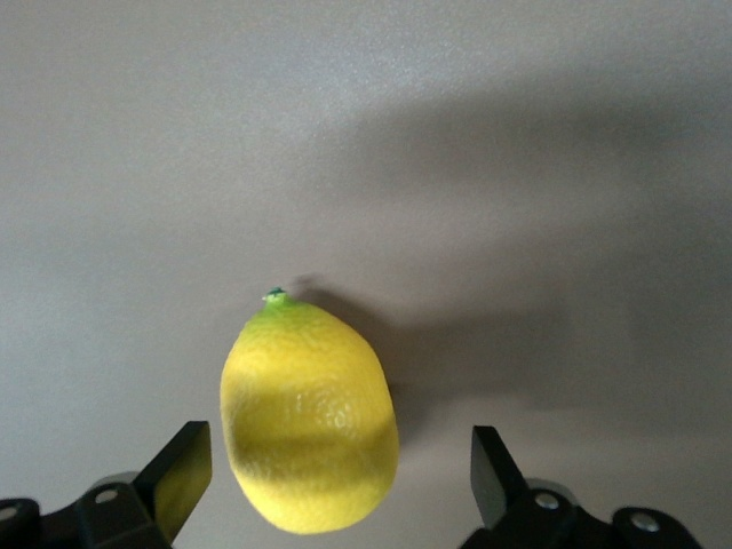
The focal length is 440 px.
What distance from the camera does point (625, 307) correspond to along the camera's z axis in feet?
0.529

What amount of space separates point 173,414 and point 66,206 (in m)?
0.109

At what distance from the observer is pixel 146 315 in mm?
204

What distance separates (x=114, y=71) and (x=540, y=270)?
0.583 ft

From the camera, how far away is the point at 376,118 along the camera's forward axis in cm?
15.6

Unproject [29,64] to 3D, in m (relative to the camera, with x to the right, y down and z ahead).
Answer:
(-0.134, -0.085, 0.174)

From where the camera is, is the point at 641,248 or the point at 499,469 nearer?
the point at 499,469

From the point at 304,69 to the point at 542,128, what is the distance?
0.084m

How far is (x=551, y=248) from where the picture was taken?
159 millimetres

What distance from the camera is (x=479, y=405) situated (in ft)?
0.612

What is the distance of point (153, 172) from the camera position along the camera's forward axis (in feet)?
0.588

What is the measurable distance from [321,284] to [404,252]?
37mm

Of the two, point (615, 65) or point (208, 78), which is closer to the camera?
point (615, 65)

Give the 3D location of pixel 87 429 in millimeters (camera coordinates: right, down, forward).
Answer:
(-152, 81, 237)

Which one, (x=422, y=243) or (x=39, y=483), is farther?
(x=39, y=483)

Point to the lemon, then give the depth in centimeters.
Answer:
[309,413], 13.9 centimeters

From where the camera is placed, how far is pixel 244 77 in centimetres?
16.0

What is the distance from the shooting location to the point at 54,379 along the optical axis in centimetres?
22.9
